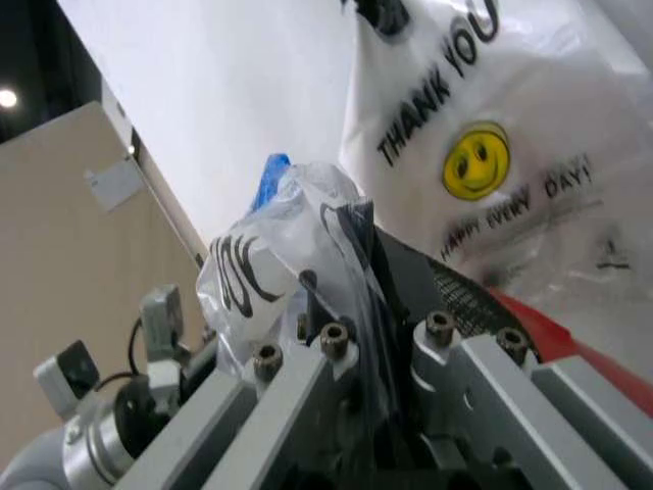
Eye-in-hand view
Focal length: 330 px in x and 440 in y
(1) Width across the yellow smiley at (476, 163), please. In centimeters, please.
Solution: 7.2 cm
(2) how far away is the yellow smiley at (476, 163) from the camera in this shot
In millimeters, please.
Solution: 395 mm
